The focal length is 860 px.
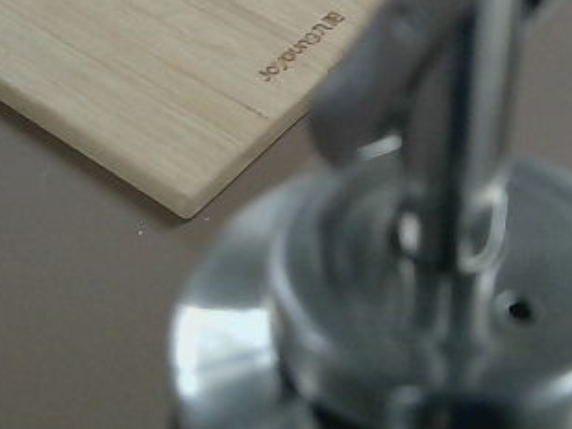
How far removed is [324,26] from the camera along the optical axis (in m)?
0.469

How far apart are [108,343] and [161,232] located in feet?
0.195

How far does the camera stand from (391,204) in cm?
12.6

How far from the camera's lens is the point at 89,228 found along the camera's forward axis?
1.314 ft

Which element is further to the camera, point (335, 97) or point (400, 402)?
point (335, 97)

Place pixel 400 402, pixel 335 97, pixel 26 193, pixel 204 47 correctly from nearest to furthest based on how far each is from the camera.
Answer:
pixel 400 402, pixel 335 97, pixel 26 193, pixel 204 47

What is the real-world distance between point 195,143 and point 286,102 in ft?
0.171

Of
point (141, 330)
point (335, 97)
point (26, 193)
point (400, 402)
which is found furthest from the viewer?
point (26, 193)

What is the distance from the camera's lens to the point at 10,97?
0.439m

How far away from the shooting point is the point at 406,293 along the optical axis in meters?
0.114

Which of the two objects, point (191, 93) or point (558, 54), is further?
point (558, 54)

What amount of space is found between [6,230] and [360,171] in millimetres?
298

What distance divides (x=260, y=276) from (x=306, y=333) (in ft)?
0.071

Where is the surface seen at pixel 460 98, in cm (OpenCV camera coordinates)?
(2.1, -1.4, 10.2)

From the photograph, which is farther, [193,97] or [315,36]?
[315,36]

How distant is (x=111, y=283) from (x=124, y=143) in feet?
0.233

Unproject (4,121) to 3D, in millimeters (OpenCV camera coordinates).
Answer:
(-143, -48, 441)

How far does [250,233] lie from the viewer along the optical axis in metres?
0.140

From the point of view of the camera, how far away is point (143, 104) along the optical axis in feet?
1.405

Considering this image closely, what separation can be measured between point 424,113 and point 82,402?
10.77 inches

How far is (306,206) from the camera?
12.9 centimetres

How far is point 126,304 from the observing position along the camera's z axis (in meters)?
0.376

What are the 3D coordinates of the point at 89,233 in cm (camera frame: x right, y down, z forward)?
(-8.9, 0.8, 39.8)
